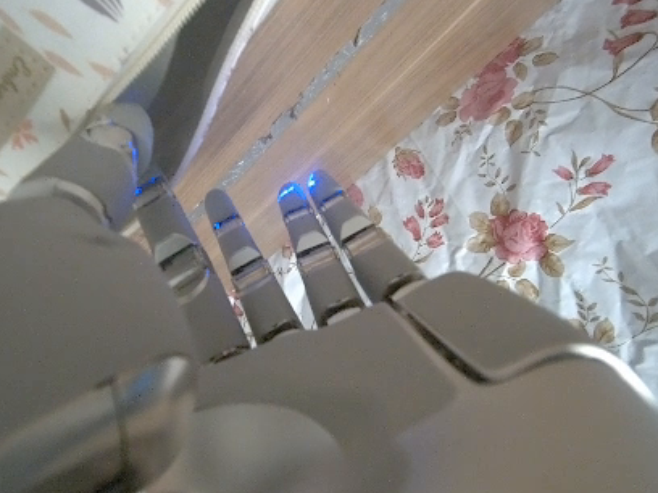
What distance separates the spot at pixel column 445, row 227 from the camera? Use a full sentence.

From the viewpoint of this photo, the spot at pixel column 445, row 227 is 18.0 inches away.

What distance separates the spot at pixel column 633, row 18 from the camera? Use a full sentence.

From the viewpoint of this photo, the spot at pixel column 633, row 18 is 15.8 inches away.

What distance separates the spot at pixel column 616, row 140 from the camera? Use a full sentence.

From the viewpoint of this photo, the spot at pixel column 616, row 140 is 15.5 inches away.

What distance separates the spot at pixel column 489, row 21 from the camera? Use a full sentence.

From the viewpoint of this photo, the spot at pixel column 489, row 21 is 13.9 inches away.

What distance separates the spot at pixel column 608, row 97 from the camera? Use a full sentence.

From the viewpoint of this photo, the spot at pixel column 608, row 97 is 15.6 inches away.

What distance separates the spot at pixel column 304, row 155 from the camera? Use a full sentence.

From the viewpoint of this photo, the spot at pixel column 304, row 155 is 12.8 inches away.

